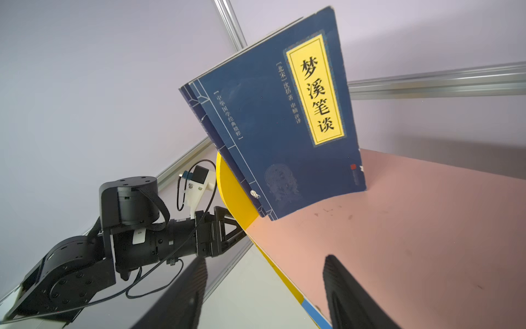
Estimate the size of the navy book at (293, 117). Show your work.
True size ~ 18.4 cm
Endpoints: (253, 44), (336, 195)
Size in pixels = sqrt((336 - 253)**2 + (195 - 44)**2) = 172 px
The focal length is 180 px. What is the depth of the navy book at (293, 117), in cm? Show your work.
Distance = focal length * true size / size in pixels = 180 * 18.4 / 172 = 19.3 cm
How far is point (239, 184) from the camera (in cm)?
23.8
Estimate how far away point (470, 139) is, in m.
0.34
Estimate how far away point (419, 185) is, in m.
0.21
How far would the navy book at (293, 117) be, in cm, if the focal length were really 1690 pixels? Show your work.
Distance = focal length * true size / size in pixels = 1690 * 18.4 / 172 = 180.8 cm
